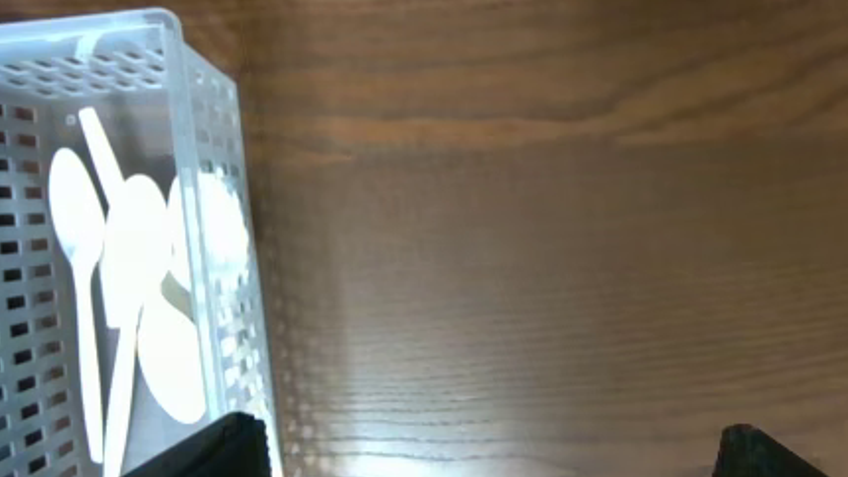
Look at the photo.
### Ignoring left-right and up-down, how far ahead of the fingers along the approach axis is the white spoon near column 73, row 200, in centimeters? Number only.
23.3

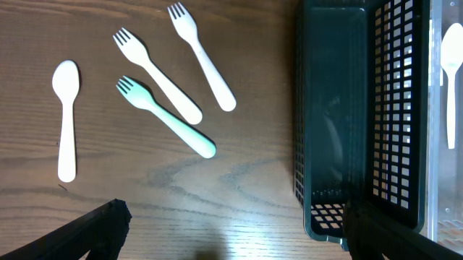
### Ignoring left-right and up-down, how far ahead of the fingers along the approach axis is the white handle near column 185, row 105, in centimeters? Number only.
22.3

